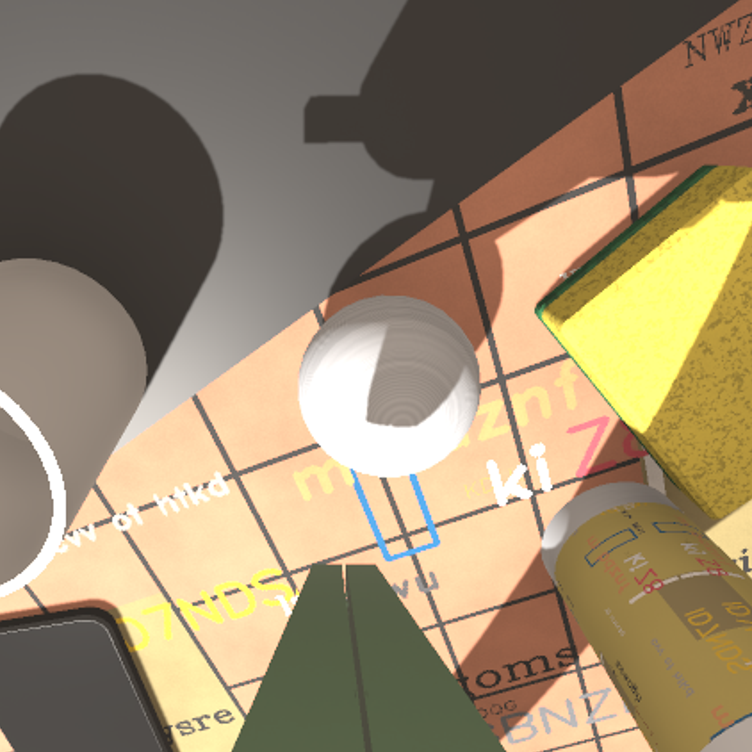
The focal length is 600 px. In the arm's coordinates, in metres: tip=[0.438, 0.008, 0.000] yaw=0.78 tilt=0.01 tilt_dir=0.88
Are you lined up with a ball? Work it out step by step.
Ball: at (389, 385)
Where the gripper would land: (329, 454)
Error right in the image ≈ 0.015 m
Error up in the image ≈ 0.030 m
Image right, in the arm's axes = (cos(yaw), sin(yaw)) = (cos(0.78), sin(0.78)) = (0.711, 0.703)
Image up, in the arm's axes = (-sin(yaw), cos(yaw)) = (-0.703, 0.711)
Move = error right × image right + error up × image up = 0.015 × (0.711, 0.703) + 0.030 × (-0.703, 0.711) = (-0.010, 0.032) m
Goal = tip + move = (0.438, 0.008) + (-0.010, 0.032) = (0.428, 0.040) m
Distance to move = √((-0.010)² + 0.032²) = 0.034 m
Lined up (within 0.02 m)? 0.034 ≥ 0.02, so no
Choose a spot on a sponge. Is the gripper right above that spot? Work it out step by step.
Sponge: at (719, 339)
Where the gripper would land: (329, 454)
Error right in the image ≈ 0.122 m
Error up in the image ≈ 0.034 m
Image right, in the arm's axes = (cos(yaw), sin(yaw)) = (cos(0.78), sin(0.78)) = (0.711, 0.703)
Image up, in the arm's axes = (-sin(yaw), cos(yaw)) = (-0.703, 0.711)
Move = error right × image right + error up × image up = 0.122 × (0.711, 0.703) + 0.034 × (-0.703, 0.711) = (0.063, 0.110) m
Goal = tip + move = (0.438, 0.008) + (0.063, 0.110) = (0.501, 0.118) m
Distance to move = √(0.063² + 0.110²) = 0.127 m
Lined up (within 0.02 m)? 0.127 ≥ 0.02, so no
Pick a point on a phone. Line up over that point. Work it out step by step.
Phone: at (77, 717)
Where the gripper would land: (329, 454)
Error right in the image ≈ -0.115 m
Error up in the image ≈ -0.158 m
Image right, in the arm's axes = (cos(yaw), sin(yaw)) = (cos(0.78), sin(0.78)) = (0.711, 0.703)
Image up, in the arm's axes = (-sin(yaw), cos(yaw)) = (-0.703, 0.711)
Move = error right × image right + error up × image up = -0.115 × (0.711, 0.703) + (-0.158) × (-0.703, 0.711) = (0.029, -0.193) m
Goal = tip + move = (0.438, 0.008) + (0.029, -0.193) = (0.467, -0.185) m
Distance to move = √(0.029² + (-0.193)²) = 0.195 m
Lined up before moving (within 0.02 m)? 0.195 ≥ 0.02, so no
